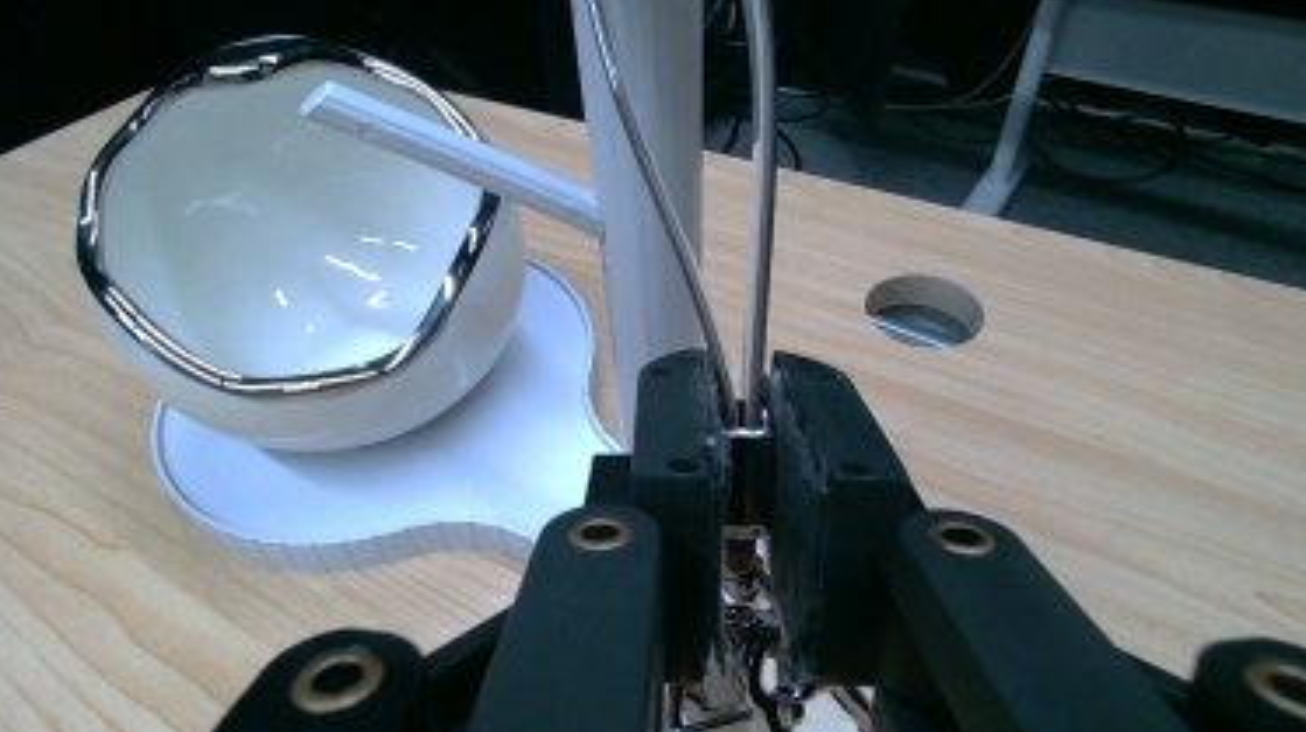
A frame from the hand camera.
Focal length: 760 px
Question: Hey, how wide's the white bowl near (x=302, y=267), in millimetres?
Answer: Around 133 millimetres, I'd say.

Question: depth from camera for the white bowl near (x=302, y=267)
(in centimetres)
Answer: 28.8 centimetres or so.

